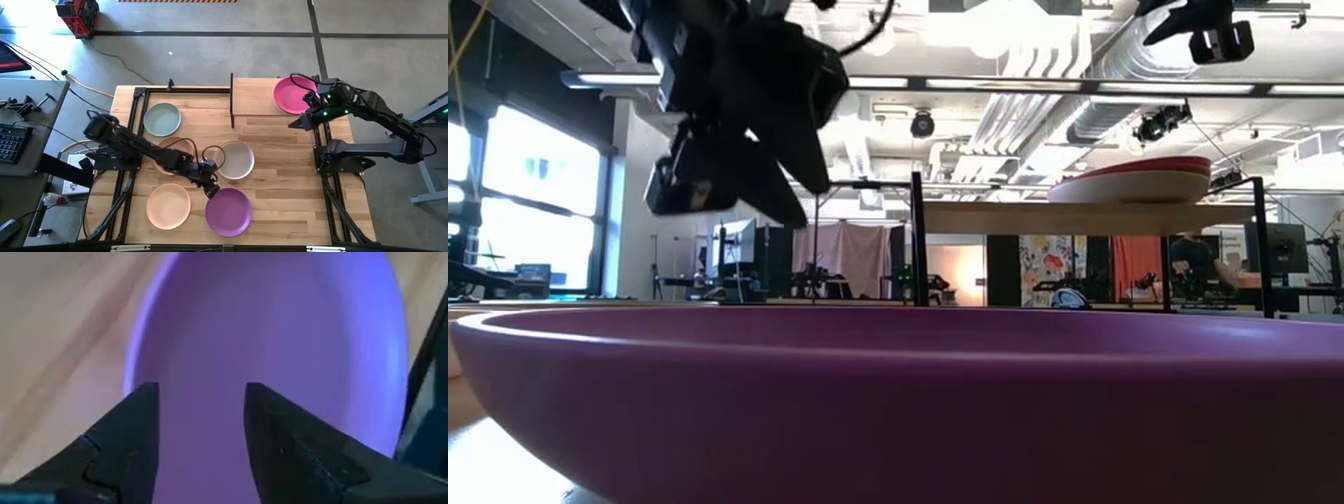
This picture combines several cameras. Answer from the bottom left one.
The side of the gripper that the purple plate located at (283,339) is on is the right.
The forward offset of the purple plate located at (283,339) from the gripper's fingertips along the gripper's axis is 12.0 centimetres.
